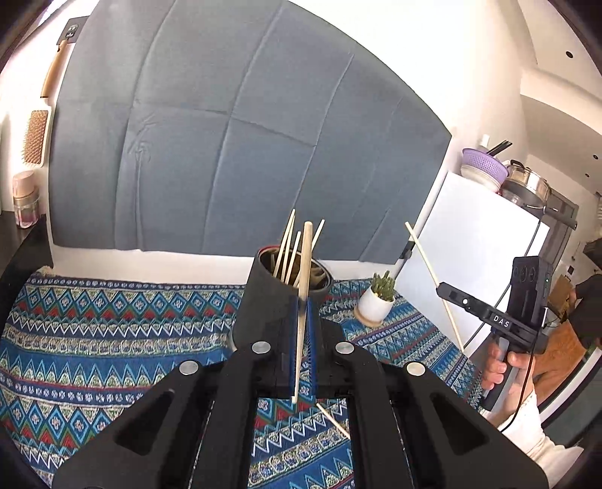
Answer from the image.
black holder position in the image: <271, 294>
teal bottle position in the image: No teal bottle visible
